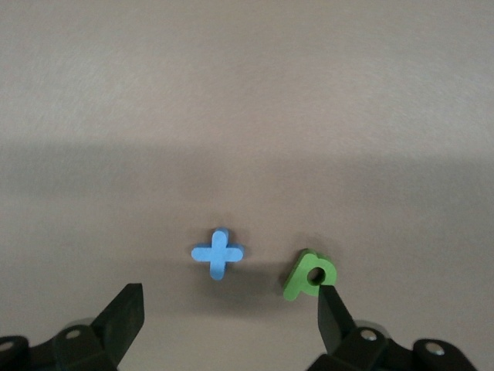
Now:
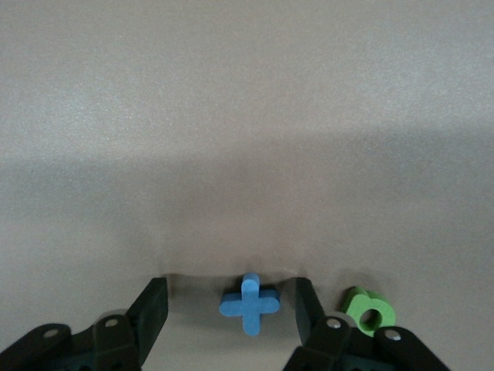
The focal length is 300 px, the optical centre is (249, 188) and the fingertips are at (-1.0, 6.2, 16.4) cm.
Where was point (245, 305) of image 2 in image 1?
[213, 252]
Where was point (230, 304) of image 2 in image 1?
[201, 251]
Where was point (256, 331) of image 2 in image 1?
[220, 276]
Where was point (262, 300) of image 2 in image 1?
[229, 249]
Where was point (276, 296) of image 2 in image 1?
[241, 248]
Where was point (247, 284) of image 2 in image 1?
[217, 235]
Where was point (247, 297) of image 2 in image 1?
[216, 246]
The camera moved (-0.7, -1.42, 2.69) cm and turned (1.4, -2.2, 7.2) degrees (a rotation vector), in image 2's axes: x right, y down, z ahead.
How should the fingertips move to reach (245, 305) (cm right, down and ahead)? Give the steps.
Match in image 1: (213, 252)
Lens distortion: small
With the camera's turn undone = (213, 252) rotated by (-1.4, 2.2, -7.2) degrees = (233, 263)
Parallax in y = 263 - 305 = -42 px
Pixels from centre = 263 - 188 = 75 px
Depth = (focal length * move down - pixels from centre * move ahead) / parallax = (300 * (-1.42) - 75 * 2.69) / (-42) = (-426 - 201.75) / (-42) = -627.75 / (-42) = 14.9 cm
Right of the camera = (x - centre x) * depth / focal length = (245 - 249) * 14.9 / 300 = -0.2 cm
Down from the camera = (y - centre y) * depth / focal length = (305 - 188) * 14.9 / 300 = 5.8 cm
Offset = (right, down, depth) - fingertips = (-0.2, 5.8, 14.9) - (-1.0, 6.2, 16.4) = (0.8, -0.4, -1.5) cm
If I closed now, would that point be between the fingertips? yes
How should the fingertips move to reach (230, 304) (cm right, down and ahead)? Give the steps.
Match in image 1: (201, 251)
Lens distortion: small
With the camera's turn undone = (201, 251) rotated by (-1.4, 2.2, -7.2) degrees = (221, 263)
Parallax in y = 263 - 304 = -41 px
Pixels from centre = 263 - 188 = 75 px
Depth = (focal length * move down - pixels from centre * move ahead) / parallax = (300 * (-1.42) - 75 * 2.69) / (-41) = (-426 - 201.75) / (-41) = -627.75 / (-41) = 15.3 cm
Right of the camera = (x - centre x) * depth / focal length = (230 - 249) * 15.3 / 300 = -1.0 cm
Down from the camera = (y - centre y) * depth / focal length = (304 - 188) * 15.3 / 300 = 5.9 cm
Offset = (right, down, depth) - fingertips = (-1.0, 5.9, 15.3) - (-1.0, 6.2, 16.4) = (0.0, -0.3, -1.1) cm
If I closed now, would that point be between the fingertips? yes
